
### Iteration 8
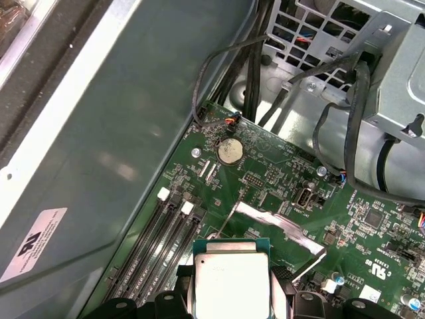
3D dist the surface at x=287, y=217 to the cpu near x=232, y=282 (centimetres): 7.8

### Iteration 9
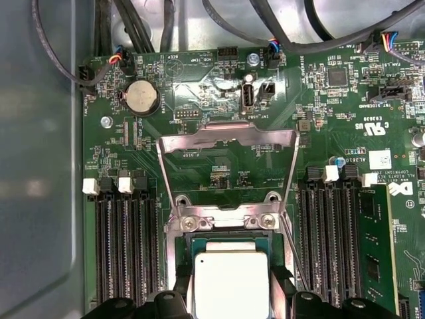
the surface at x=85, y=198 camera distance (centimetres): 16.3
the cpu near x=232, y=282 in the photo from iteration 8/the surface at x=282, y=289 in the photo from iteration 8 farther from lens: cpu near x=232, y=282 in the photo from iteration 8

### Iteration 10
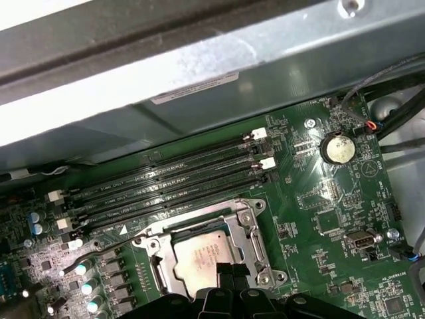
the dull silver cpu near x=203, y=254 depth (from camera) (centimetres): 18.7
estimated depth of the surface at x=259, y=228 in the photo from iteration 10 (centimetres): 19.3

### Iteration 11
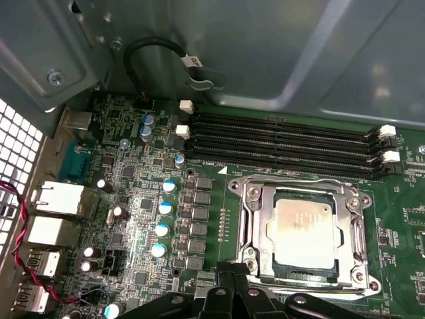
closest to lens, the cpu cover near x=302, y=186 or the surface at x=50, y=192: surface at x=50, y=192
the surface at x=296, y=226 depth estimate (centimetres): 17.0
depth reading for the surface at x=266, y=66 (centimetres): 16.8
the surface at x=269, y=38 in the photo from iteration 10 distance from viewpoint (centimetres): 4.4
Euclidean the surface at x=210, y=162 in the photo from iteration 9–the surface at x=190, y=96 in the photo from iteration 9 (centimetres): 4.4
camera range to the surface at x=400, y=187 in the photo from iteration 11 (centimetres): 19.2
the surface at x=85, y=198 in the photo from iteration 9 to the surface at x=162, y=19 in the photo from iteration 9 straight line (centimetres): 13.5
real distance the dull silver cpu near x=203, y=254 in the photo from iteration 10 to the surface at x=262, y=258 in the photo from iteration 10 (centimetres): 4.1
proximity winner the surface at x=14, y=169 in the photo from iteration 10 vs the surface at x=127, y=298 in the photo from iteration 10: surface at x=14, y=169 in the photo from iteration 10
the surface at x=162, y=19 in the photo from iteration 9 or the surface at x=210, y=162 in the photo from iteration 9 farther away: surface at x=162, y=19 in the photo from iteration 9
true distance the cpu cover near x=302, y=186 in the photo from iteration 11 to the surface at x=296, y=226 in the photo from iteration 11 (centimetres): 3.0
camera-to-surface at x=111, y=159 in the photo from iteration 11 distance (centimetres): 18.5
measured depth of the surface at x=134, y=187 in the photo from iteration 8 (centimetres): 17.6
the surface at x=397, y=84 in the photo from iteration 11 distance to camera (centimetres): 16.5
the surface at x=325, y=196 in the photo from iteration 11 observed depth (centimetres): 18.2
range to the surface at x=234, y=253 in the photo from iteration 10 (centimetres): 18.8
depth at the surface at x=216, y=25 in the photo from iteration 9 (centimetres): 18.3
